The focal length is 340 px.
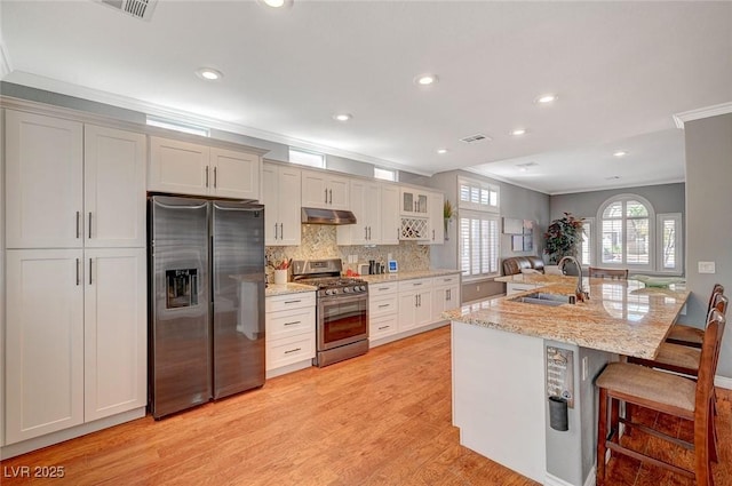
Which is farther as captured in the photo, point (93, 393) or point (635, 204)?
point (635, 204)

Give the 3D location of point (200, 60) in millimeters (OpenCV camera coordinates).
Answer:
(-1220, -1351, 2502)

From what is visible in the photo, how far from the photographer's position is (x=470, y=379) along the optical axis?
2.25 m

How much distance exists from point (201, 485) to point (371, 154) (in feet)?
14.5

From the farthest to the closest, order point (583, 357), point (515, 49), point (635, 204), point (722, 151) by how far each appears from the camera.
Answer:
point (635, 204) → point (722, 151) → point (515, 49) → point (583, 357)

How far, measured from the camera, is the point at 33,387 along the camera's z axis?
2.31m

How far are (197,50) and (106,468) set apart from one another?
2840 mm

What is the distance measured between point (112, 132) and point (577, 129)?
4.74 m

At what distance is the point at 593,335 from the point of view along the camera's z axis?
174 centimetres

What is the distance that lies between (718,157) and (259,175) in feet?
15.3

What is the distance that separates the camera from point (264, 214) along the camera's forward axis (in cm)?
358

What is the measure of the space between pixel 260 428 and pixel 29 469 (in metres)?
1.41

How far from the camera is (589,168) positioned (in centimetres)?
696

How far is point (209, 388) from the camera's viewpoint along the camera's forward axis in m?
3.00

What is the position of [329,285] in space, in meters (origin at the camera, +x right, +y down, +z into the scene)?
(-0.43, 0.50, 4.04)

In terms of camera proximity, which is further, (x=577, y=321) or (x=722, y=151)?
(x=722, y=151)

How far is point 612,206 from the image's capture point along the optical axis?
30.8 feet

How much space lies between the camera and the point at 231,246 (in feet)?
10.2

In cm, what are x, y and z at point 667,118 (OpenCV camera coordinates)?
(327, -135, 367)

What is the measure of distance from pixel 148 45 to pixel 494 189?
7.02 meters

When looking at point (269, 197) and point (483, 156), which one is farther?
point (483, 156)

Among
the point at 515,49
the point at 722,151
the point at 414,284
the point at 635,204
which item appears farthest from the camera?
the point at 635,204

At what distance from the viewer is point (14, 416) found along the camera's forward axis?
7.36 ft
